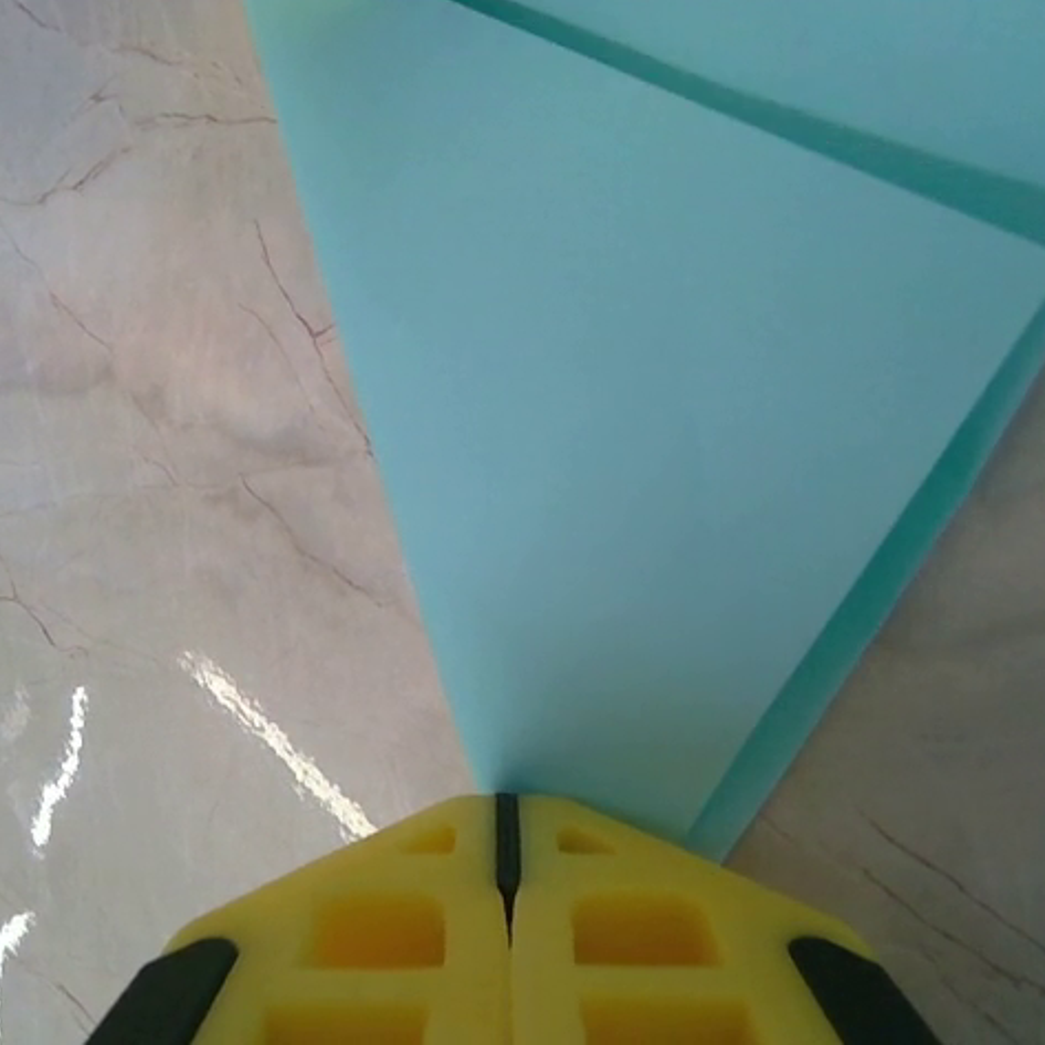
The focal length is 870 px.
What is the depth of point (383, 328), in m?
0.094
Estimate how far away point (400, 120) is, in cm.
8.9
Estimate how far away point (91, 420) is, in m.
0.125
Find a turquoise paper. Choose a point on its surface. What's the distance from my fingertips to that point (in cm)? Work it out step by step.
Where the fingertips would meet: pixel (511, 845), depth ≈ 9.3 cm
Turquoise paper: pixel (688, 370), depth ≈ 7.7 cm
Ahead = object depth - fingertip depth = 7.7 - 9.3 = -1.6 cm
Right of the fingertips ≈ 1.5 cm
Down from the fingertips ≈ -4.8 cm
Straight-line distance = √(ahead² + right² + down²) = √((-1.6)² + 1.5² + (-4.8)²) = 5.3 cm
